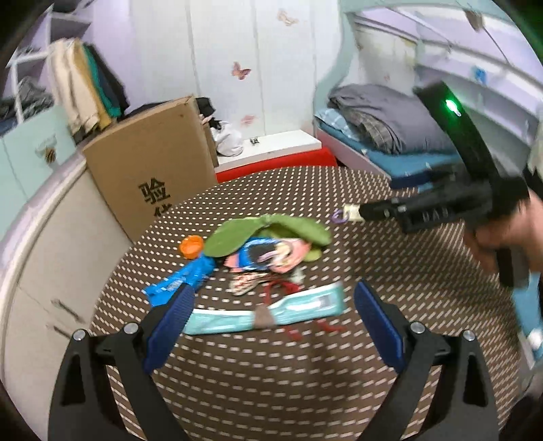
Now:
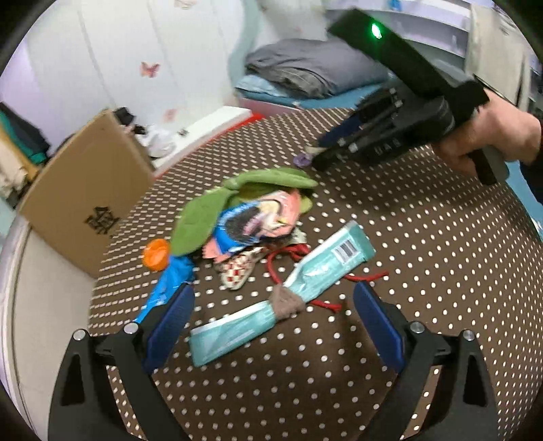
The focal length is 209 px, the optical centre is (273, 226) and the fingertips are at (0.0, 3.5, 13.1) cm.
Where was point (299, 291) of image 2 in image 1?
[277, 315]
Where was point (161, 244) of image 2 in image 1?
[197, 240]
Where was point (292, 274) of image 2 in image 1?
[279, 302]
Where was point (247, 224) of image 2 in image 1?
[264, 254]
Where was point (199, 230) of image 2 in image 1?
[229, 244]
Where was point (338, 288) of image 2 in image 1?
[306, 325]
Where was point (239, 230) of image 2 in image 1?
[256, 256]
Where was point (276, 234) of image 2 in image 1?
[277, 270]
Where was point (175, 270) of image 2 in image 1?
[201, 264]
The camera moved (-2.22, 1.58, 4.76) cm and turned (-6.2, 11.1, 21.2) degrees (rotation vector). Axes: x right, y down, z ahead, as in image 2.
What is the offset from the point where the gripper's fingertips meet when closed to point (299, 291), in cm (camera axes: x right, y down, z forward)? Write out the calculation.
In image 1: (277, 315)
Lens distortion: small
Corrected for the turn = (277, 315) rotated by (6.2, -11.1, -21.2) degrees = (265, 290)
Disparity in x = 265 − 299 = -34 px
Pixels from centre = 265 − 273 = -8 px
Depth = (focal length × move right − pixels from centre × move ahead) / disparity = (209 × (-2.22) − (-8) × 4.76) / (-34) = (-463.98 − (-38.08)) / (-34) = -425.9 / (-34) = 12.5 cm
Right of the camera ≈ 1.7 cm
Down from the camera ≈ 4.1 cm
From the fingertips = (right, down, depth) − fingertips = (1.7, 4.1, 12.5) − (0.0, 3.5, 13.1) = (1.7, 0.6, -0.6) cm
Between the fingers? yes
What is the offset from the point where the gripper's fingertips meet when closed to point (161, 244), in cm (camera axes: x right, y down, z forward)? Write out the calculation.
In image 1: (197, 240)
Lens distortion: significant, but it mostly cancels in the depth
Corrected for the turn = (197, 240) rotated by (6.2, -11.1, -21.2) degrees = (156, 255)
Disparity in y = 255 − 244 = 11 px
Pixels from centre = 255 − 226 = 29 px
Depth = (focal length × move down − pixels from centre × move ahead) / disparity = (209 × 1.58 − 29 × 4.76) / 11 = (330.22 − 138.04) / 11 = 192.18 / 11 = 17.5 cm
Right of the camera ≈ -10.5 cm
Down from the camera ≈ 1.7 cm
From the fingertips = (right, down, depth) − fingertips = (-10.5, 1.7, 17.5) − (0.0, 3.5, 13.1) = (-10.5, -1.8, 4.4) cm
Between the fingers? no
